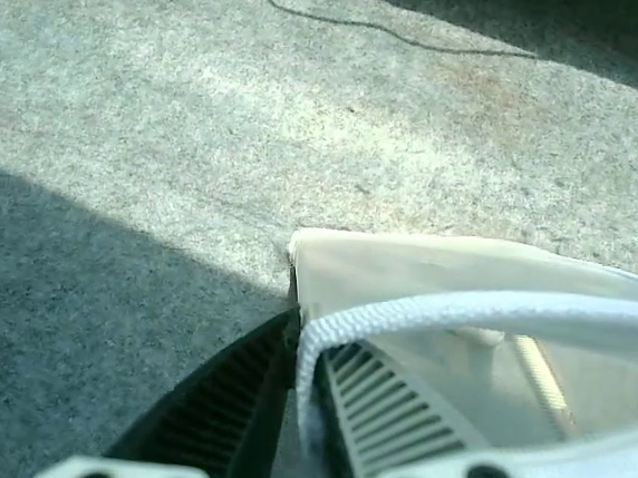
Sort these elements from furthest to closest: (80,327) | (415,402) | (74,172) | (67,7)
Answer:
1. (67,7)
2. (74,172)
3. (80,327)
4. (415,402)

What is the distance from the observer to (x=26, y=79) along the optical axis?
339 millimetres

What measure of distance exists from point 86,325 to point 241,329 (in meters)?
0.092

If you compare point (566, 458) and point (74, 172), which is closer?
point (566, 458)

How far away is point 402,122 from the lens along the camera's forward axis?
13.11 inches

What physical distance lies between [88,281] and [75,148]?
0.088 metres

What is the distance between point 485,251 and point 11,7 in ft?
1.187

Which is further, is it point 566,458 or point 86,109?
point 86,109

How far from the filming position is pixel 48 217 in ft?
1.035

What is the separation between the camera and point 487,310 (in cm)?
11.3

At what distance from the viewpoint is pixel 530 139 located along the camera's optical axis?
33.1cm

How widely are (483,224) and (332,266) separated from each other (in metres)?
0.101

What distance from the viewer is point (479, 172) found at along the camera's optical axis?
1.064 ft

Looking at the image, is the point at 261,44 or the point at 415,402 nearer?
the point at 415,402

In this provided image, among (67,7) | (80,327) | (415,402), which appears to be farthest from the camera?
(67,7)

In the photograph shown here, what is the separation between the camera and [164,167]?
12.77 inches

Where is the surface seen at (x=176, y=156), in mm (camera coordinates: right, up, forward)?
(-92, 53, 326)

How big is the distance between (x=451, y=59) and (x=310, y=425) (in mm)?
298

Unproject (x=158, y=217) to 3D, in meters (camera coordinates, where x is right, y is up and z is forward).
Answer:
(-0.100, 0.013, 0.316)

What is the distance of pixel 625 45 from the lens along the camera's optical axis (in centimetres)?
34.9

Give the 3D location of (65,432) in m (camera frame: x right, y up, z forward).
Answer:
(-0.144, -0.110, 0.284)

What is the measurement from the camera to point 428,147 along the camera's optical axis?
12.94 inches

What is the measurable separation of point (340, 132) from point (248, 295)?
0.122 meters
